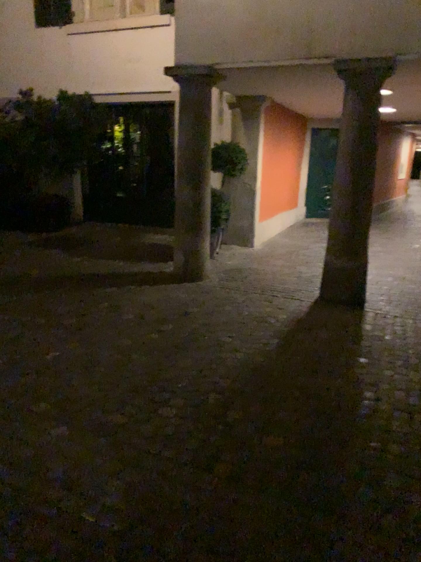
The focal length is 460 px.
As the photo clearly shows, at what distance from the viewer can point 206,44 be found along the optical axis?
15.0 feet

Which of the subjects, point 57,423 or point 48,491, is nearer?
point 48,491

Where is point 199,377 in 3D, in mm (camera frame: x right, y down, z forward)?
(-65, 667, 3004)

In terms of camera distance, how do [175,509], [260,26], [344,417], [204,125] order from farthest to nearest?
[204,125], [260,26], [344,417], [175,509]

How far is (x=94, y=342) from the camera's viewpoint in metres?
3.43

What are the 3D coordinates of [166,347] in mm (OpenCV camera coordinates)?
(-318, 533, 3426)

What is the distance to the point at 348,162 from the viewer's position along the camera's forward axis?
4.30 m

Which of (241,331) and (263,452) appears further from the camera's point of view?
(241,331)

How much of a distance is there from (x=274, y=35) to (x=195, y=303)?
99.8 inches

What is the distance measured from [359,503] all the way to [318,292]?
9.80ft

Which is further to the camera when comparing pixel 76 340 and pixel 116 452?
pixel 76 340

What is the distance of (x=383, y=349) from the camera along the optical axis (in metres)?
3.58

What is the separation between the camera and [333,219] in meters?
4.53

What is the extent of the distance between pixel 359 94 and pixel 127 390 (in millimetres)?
3249

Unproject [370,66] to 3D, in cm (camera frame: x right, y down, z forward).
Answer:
(142, -185, 409)

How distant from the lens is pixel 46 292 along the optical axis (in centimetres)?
446

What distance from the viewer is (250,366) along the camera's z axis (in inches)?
126

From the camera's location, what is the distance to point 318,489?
2059mm

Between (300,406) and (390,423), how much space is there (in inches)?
19.5

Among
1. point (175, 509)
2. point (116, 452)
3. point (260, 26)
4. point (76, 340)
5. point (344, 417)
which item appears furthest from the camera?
point (260, 26)

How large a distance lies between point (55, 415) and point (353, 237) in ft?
10.3

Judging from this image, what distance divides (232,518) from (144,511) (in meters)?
0.35

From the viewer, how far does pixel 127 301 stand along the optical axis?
437 centimetres
